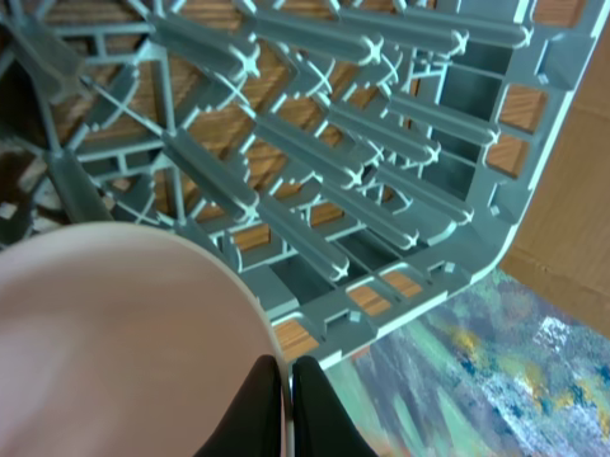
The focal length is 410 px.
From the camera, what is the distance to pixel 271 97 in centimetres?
22.8

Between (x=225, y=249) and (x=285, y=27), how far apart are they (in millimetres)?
128

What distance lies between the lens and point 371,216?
0.252m

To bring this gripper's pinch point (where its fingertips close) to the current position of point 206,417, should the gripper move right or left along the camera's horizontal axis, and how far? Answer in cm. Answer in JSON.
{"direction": "left", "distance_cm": 2.4}

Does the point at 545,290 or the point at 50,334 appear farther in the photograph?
the point at 545,290

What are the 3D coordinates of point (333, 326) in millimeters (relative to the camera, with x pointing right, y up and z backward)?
(17, -59, -250)

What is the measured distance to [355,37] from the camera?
152 mm

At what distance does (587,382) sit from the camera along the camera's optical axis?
1.676 feet

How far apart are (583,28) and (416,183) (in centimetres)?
12.3

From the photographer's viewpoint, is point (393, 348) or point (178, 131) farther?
point (393, 348)

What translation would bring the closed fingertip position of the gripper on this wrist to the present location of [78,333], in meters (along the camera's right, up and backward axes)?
(-0.069, 0.000, -0.036)

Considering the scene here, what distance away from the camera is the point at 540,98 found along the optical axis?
0.854 ft

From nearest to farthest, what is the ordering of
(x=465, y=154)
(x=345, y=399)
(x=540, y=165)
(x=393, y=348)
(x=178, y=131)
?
1. (x=178, y=131)
2. (x=540, y=165)
3. (x=465, y=154)
4. (x=393, y=348)
5. (x=345, y=399)

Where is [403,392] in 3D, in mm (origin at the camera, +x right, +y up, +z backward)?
(188, -316, -800)

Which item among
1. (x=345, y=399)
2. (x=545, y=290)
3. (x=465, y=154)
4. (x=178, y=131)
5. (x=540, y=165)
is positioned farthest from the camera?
(x=345, y=399)

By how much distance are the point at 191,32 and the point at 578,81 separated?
0.220 m

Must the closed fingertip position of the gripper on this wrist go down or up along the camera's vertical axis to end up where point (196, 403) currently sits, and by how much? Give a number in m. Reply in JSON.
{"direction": "down", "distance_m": 0.018}

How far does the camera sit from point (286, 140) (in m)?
0.211

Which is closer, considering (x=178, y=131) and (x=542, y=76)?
(x=178, y=131)

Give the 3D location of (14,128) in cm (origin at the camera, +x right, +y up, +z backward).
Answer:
(-11.6, 4.0, -15.7)

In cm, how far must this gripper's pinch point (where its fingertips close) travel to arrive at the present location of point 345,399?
96.6

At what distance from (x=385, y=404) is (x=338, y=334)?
2.281ft

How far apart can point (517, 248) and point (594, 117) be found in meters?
0.175

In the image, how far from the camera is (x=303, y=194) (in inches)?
10.95

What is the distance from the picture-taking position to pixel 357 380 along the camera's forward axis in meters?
0.917

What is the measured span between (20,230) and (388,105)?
0.735 feet

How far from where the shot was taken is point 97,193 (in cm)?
17.0
